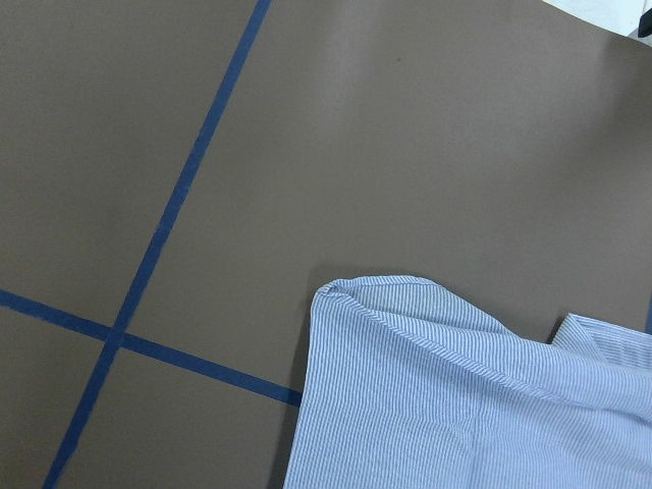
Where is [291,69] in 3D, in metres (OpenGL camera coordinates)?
(-0.028, 0.142, -0.380)

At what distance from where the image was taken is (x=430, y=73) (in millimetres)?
402

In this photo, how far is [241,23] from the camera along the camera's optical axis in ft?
1.245

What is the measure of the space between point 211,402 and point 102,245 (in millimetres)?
134

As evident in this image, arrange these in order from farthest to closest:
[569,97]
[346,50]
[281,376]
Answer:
1. [569,97]
2. [346,50]
3. [281,376]

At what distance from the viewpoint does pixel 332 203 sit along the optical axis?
36.8cm

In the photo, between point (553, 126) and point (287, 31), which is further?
point (553, 126)

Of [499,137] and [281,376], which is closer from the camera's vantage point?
[281,376]

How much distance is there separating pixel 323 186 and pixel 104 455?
0.241m

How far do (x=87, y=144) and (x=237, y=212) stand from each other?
0.118 metres

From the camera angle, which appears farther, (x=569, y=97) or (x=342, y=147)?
(x=569, y=97)

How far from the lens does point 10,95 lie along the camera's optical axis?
0.339 meters

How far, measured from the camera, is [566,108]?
1.379 feet

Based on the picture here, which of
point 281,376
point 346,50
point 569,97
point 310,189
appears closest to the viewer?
point 281,376

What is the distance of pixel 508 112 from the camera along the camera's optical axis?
16.11 inches

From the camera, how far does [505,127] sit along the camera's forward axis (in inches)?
15.98

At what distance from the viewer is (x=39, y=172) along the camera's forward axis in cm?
33.3

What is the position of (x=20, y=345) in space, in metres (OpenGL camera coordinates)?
(-0.202, -0.065, -0.313)

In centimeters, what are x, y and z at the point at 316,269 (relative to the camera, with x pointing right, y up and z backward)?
(-0.8, -1.7, -35.8)

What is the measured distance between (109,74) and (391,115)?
21.9 centimetres

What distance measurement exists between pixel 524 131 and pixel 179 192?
0.291 metres

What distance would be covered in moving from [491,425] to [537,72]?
0.304 meters

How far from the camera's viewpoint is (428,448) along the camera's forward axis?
0.348m
